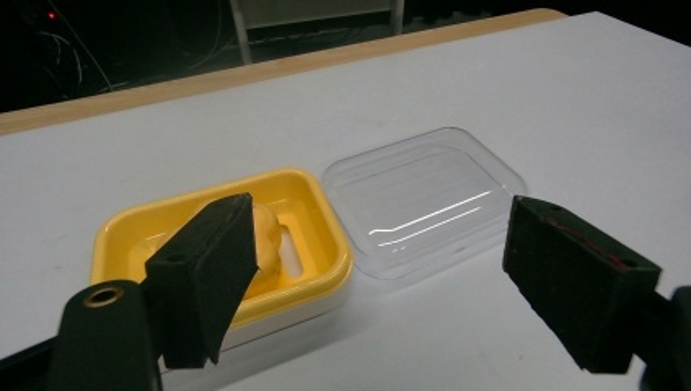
Estimate how far the spot at pixel (154, 232) lies from the spot at pixel (561, 359) in the physical scene. Measure in cm.
Answer:
33.9 centimetres
Hey, which is nearer the camera, the spot at pixel (561, 359) or the spot at pixel (154, 232)?
Answer:
the spot at pixel (561, 359)
